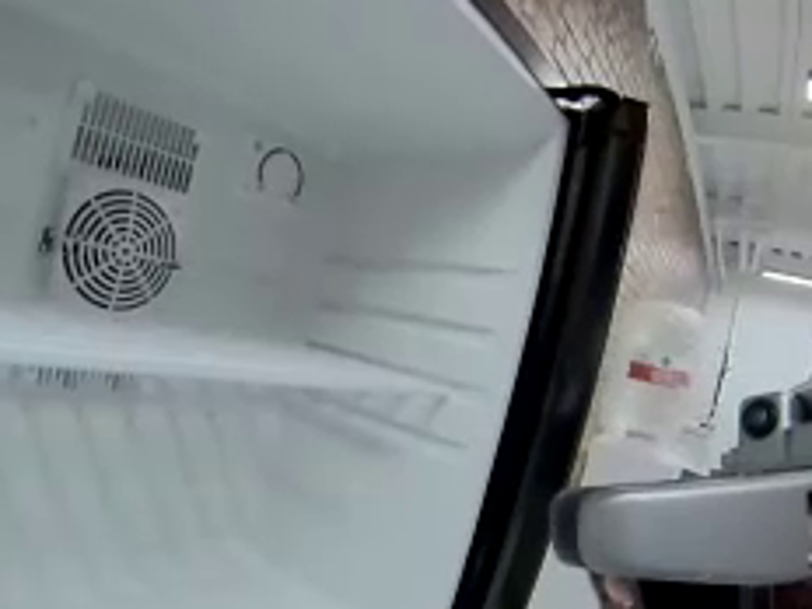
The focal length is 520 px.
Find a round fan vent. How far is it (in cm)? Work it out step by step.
Location: (117, 243)
Edge pixels: (119, 190), (119, 309)
Span in the image = 309 - 190 = 119 px
Actual span ~ 8.0 cm
Depth = focal length * actual span / span in the image = 520 * 8.0 / 119 = 35.0 cm
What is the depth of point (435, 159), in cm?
38.4
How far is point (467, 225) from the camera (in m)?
0.370
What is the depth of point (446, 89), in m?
0.288
